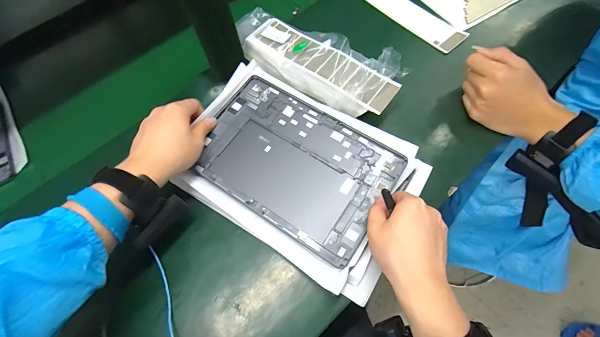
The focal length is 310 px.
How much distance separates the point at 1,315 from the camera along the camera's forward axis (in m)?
0.225

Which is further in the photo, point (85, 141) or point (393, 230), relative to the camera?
point (85, 141)

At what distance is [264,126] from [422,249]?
25.5 centimetres

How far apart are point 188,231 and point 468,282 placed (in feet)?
3.145

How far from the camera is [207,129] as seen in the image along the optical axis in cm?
42.6

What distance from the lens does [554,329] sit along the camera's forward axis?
0.944 m

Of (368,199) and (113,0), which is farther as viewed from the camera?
(113,0)

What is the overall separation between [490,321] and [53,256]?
112.9 cm

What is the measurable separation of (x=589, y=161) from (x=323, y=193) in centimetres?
30.3

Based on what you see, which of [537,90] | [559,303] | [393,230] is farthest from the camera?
[559,303]

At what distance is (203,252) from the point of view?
0.391 metres

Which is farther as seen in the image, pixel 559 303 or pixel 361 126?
pixel 559 303

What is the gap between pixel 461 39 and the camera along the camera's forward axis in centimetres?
51.9

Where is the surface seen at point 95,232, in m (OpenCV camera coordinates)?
(-0.186, 0.058, 0.287)

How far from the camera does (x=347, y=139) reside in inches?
16.72

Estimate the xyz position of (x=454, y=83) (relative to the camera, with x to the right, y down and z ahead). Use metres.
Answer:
(0.235, -0.130, 0.478)

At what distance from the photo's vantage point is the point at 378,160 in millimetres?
408

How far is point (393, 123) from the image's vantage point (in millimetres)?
461

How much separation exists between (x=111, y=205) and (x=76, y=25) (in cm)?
50.0

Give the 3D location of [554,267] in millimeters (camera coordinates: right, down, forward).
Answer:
(468, 181, 573)

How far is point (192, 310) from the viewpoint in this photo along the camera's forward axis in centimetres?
36.6

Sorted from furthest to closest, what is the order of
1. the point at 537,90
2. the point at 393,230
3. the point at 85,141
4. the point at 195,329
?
the point at 85,141
the point at 537,90
the point at 195,329
the point at 393,230

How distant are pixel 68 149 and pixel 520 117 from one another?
0.632 metres
